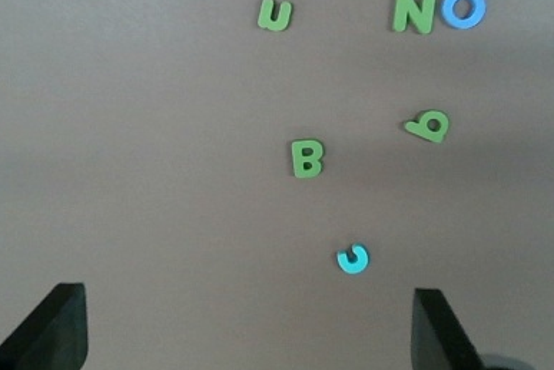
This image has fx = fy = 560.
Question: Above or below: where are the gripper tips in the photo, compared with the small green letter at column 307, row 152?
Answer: Below

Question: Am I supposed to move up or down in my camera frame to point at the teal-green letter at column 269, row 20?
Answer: Up

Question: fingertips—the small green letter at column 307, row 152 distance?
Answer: 12.0 in

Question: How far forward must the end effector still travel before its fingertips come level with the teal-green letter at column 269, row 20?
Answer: 11.5 in

